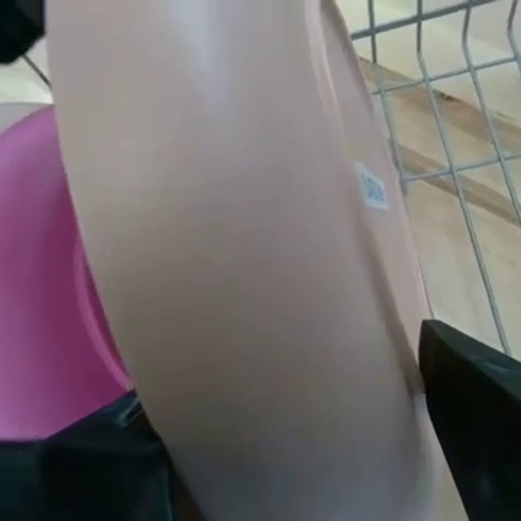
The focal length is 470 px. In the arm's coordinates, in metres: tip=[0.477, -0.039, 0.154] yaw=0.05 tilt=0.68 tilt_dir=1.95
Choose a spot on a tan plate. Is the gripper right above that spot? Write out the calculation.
Tan plate: at (252, 261)
Going straight down, the gripper lands at: (338, 338)
Offset right in the picture: about -0.005 m
Offset up in the picture: about 0.006 m
Picture right, in the arm's axes = (cos(yaw), sin(yaw)) = (cos(0.05), sin(0.05)) = (0.999, 0.050)
Picture up, in the arm's axes = (-sin(yaw), cos(yaw)) = (-0.050, 0.999)
Move = offset right * picture right + offset up * picture up = -0.005 * (0.999, 0.050) + 0.006 * (-0.050, 0.999) = (-0.005, 0.006) m
Goal = tip + move = (0.477, -0.039) + (-0.005, 0.006) = (0.472, -0.033) m
Distance to move = sqrt((-0.005)^2 + 0.006^2) = 0.008 m
Lined up (within 0.02 m)? 0.008 < 0.02, so yes
